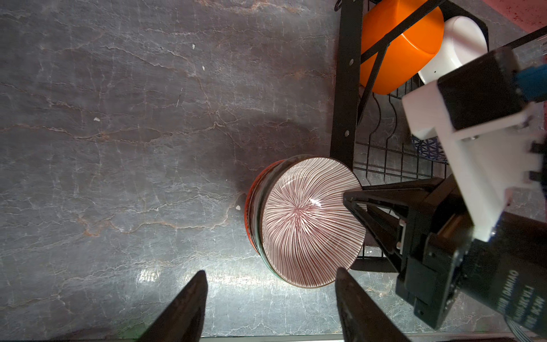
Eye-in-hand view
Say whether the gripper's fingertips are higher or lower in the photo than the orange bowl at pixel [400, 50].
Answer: In the photo, the gripper's fingertips appear lower than the orange bowl at pixel [400, 50].
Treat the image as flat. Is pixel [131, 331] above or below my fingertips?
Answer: In the image, pixel [131, 331] is below the fingertips.
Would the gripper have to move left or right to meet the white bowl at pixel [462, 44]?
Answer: Easy: right.
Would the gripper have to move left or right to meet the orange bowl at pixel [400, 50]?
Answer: Easy: right.
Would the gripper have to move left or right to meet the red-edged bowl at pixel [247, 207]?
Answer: Easy: left.
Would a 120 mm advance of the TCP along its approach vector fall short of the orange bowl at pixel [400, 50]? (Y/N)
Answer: Y
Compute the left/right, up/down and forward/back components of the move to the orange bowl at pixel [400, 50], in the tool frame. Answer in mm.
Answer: Measured from the fingertips in the gripper's frame, the orange bowl at pixel [400, 50] lies 160 mm to the right, 104 mm up and 212 mm forward.
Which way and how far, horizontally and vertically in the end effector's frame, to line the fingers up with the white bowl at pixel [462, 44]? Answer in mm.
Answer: In the gripper's own frame, pointing the fingers straight at the white bowl at pixel [462, 44] calls for a shift of 307 mm to the right and 117 mm up.
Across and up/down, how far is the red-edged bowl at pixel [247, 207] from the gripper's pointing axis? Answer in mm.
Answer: The gripper should go 25 mm to the left and 36 mm down.
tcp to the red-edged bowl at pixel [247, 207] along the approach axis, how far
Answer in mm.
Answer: Approximately 102 mm.
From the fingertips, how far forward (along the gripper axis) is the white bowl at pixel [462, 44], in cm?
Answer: About 29.7 cm along the axis.
